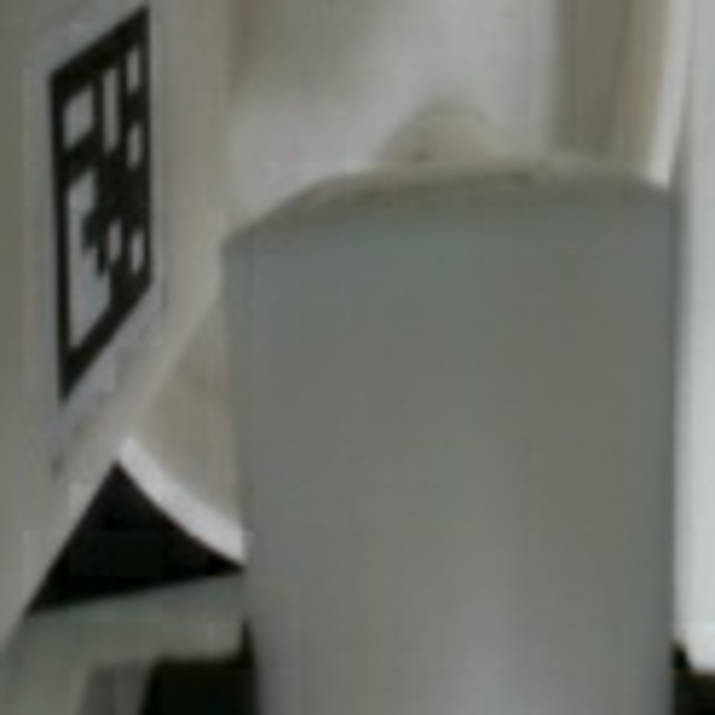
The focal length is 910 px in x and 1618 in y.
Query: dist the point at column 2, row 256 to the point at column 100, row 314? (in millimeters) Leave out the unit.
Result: 21
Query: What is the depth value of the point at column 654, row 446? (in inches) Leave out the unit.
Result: 3.1
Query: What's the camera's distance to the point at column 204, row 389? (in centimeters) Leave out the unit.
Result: 15.1
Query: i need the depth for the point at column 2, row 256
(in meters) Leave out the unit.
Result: 0.085
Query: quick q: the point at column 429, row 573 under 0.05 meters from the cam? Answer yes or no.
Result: No
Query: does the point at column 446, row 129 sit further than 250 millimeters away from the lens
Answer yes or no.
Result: No
